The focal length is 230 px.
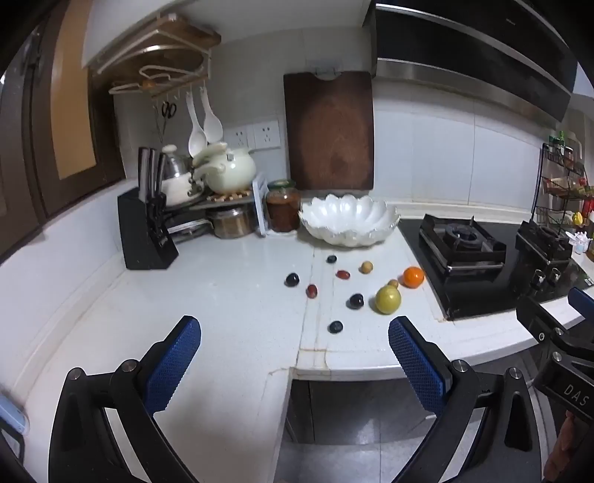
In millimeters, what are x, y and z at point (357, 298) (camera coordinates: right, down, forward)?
(110, 81, 381)

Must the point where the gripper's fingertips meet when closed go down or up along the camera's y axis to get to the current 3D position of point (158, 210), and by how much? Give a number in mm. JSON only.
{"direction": "up", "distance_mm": 142}

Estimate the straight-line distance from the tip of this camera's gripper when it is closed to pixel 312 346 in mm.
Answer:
228

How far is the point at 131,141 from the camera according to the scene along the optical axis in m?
0.56

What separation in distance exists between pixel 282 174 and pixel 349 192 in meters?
0.23

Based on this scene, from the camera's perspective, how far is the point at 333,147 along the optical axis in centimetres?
63.9

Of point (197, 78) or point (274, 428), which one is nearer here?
point (274, 428)

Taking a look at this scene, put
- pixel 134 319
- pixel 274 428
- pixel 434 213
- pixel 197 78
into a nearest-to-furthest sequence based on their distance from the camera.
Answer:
pixel 274 428 → pixel 134 319 → pixel 197 78 → pixel 434 213

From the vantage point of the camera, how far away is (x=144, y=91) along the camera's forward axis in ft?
1.69

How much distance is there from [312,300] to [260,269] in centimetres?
16.3

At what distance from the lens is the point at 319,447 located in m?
0.67

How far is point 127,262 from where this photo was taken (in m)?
0.55

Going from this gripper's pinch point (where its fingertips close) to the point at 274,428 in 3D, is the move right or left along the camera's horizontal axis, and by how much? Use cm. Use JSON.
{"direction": "left", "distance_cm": 2.4}

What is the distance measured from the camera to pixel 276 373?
11.43 inches

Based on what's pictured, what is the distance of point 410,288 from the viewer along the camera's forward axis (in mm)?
413

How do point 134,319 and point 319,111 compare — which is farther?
point 319,111

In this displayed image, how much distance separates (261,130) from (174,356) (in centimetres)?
72.9

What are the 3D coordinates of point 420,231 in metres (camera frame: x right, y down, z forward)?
(0.369, -0.060, 0.592)

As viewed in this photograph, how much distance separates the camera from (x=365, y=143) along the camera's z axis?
61.4 cm

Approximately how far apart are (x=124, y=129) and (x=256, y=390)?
33.39 inches

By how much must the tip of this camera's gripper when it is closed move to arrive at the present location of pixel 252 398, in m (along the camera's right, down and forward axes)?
(-0.056, 0.161, 0.126)

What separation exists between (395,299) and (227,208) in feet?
1.63

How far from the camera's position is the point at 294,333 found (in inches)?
13.95

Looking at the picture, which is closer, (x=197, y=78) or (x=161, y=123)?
(x=197, y=78)

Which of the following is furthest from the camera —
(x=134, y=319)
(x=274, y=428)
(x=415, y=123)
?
(x=415, y=123)

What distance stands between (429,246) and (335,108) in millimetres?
478

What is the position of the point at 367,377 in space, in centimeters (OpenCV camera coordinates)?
(10.9, 18.6, 28.8)
